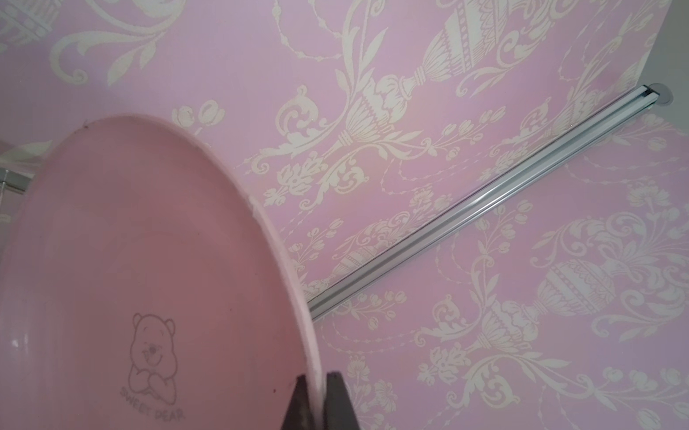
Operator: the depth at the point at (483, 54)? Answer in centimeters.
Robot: 36.2 centimeters.
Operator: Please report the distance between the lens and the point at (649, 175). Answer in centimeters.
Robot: 53.0 centimeters.
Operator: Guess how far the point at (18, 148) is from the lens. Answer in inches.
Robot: 8.4 inches.
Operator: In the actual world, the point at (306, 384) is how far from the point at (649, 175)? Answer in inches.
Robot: 26.7 inches.
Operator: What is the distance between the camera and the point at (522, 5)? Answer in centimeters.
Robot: 33.8 centimeters.
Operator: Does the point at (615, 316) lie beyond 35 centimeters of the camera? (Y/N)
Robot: Y.
